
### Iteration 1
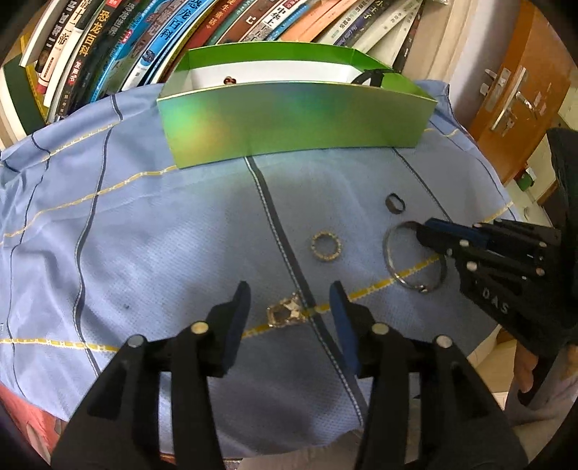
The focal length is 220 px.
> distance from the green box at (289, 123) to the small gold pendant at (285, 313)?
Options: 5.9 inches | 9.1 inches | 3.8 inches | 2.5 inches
5.9 inches
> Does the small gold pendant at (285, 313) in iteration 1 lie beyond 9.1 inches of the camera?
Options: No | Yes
No
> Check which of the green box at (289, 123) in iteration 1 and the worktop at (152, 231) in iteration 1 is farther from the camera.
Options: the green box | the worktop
the green box

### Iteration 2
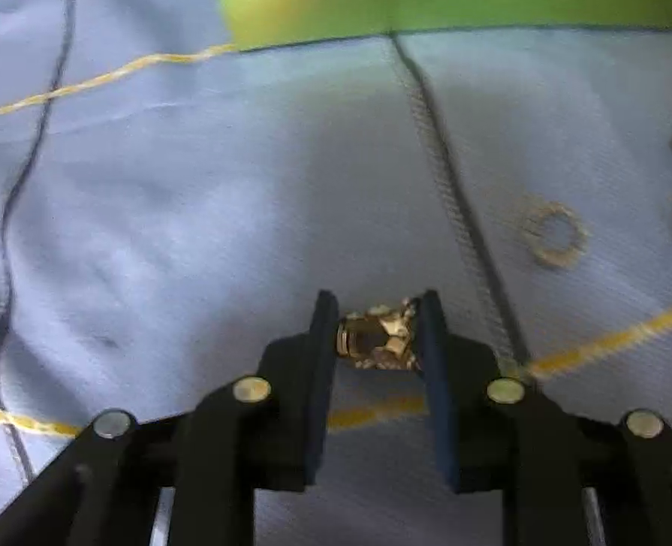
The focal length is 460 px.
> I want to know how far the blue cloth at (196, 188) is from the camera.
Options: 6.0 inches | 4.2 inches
6.0 inches
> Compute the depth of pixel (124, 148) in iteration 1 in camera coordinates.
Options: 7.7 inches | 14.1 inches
7.7 inches
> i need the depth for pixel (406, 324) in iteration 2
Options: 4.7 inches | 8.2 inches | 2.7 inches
4.7 inches

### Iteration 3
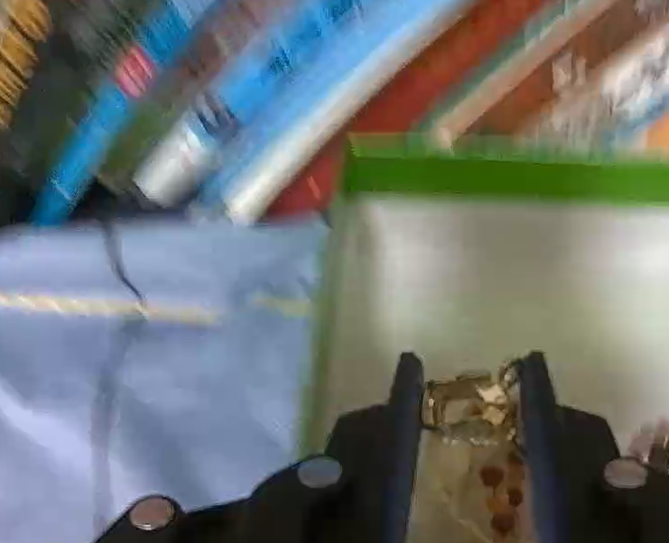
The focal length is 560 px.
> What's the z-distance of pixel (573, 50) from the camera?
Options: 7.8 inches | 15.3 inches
7.8 inches
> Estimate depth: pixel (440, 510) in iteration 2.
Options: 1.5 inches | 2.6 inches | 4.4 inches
4.4 inches
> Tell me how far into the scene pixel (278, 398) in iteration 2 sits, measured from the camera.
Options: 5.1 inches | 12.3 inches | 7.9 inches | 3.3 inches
3.3 inches
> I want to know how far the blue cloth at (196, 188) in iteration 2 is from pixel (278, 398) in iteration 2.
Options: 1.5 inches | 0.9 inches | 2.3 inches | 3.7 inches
3.7 inches
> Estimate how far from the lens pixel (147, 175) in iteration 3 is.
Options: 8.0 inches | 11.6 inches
11.6 inches
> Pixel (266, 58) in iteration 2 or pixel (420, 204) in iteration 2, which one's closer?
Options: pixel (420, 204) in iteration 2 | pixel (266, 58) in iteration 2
pixel (420, 204) in iteration 2
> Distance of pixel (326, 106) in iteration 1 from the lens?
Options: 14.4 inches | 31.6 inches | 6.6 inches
6.6 inches
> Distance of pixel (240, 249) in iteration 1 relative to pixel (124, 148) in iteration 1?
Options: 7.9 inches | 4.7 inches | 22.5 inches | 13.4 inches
7.9 inches
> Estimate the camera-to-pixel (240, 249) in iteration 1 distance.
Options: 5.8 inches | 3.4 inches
5.8 inches
